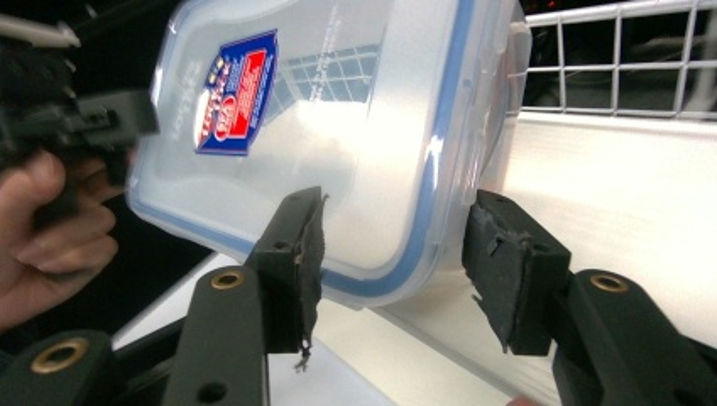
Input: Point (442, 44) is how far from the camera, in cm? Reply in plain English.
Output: The distance from the camera to point (442, 44) is 9.5 cm.
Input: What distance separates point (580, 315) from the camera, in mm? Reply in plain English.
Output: Point (580, 315) lies at roughly 63 mm from the camera.
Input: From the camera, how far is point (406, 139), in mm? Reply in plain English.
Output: Point (406, 139) sits 98 mm from the camera.
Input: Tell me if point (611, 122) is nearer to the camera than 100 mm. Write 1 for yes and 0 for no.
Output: 0
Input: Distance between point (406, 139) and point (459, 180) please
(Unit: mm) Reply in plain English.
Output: The distance of point (406, 139) from point (459, 180) is about 17 mm.
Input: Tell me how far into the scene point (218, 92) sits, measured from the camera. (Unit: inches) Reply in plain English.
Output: In camera coordinates, point (218, 92) has a depth of 7.7 in.
